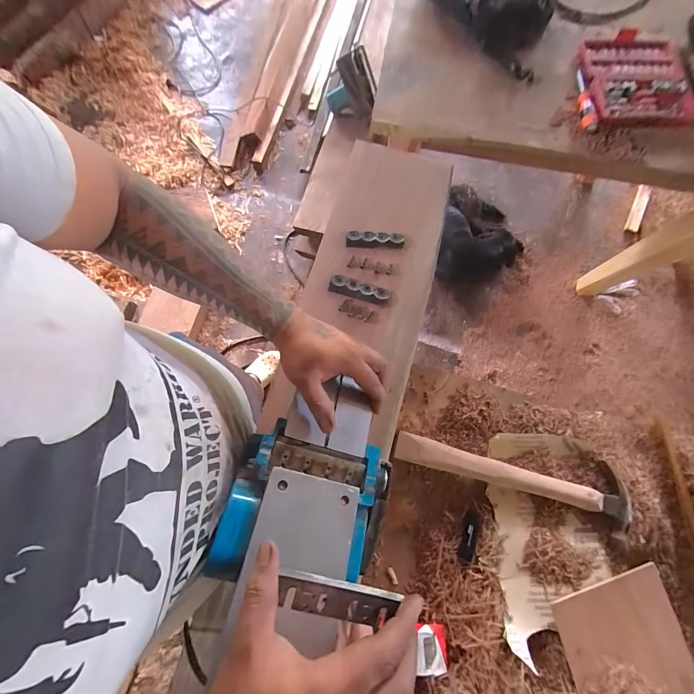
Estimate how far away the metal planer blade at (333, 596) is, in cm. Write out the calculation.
Edges: (278, 586), (397, 611)
Physical span ≈ 10.0 cm
Apparent span = sqrt((397 - 278)^2 + (611 - 586)^2) = 122 px
Focal length ≈ 310 px
Distance = focal length * physical span / apparent span = 310 * 10.0 / 122 = 25.4 cm
